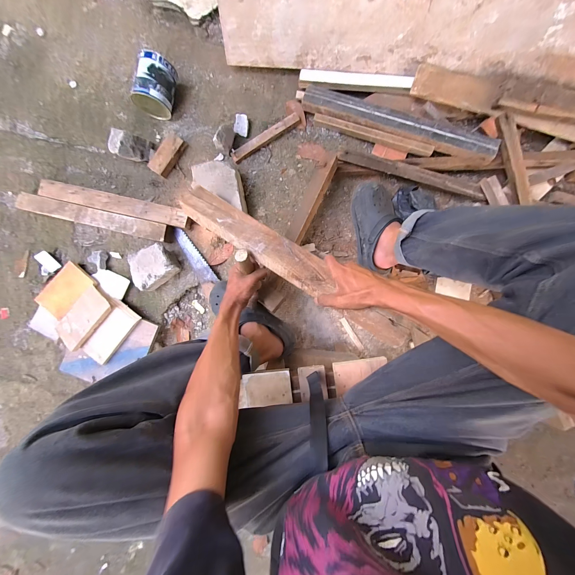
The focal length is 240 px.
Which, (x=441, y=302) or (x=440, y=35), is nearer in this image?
(x=441, y=302)

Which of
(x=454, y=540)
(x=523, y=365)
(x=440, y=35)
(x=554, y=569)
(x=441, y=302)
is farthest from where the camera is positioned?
(x=440, y=35)

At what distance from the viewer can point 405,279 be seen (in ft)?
2.43

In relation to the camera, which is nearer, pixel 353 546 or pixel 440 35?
pixel 353 546

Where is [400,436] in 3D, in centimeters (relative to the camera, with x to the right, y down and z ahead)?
(15.4, 20.4, 33.4)

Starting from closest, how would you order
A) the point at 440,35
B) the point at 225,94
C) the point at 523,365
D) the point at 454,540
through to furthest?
the point at 454,540 < the point at 523,365 < the point at 440,35 < the point at 225,94

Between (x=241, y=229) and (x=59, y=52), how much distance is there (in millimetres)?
1047

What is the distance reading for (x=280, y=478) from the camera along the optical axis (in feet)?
1.08

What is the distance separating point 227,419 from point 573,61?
1128 mm

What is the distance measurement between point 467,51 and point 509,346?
32.34 inches

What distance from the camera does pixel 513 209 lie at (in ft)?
1.33

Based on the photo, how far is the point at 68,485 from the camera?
0.26m

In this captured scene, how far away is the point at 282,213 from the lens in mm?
784

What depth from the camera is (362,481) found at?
0.27 meters

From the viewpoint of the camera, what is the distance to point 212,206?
49.9cm

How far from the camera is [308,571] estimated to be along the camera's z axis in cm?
20.6

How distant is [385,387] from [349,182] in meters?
0.62

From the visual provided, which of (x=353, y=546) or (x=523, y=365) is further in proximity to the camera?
(x=523, y=365)

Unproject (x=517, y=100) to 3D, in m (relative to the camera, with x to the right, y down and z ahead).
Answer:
(0.593, -0.482, 0.631)

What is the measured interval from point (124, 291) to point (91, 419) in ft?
1.98

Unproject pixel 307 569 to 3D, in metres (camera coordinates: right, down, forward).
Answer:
(0.017, 0.240, 0.207)

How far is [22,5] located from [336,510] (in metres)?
1.67

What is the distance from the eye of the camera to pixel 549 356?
0.772 feet
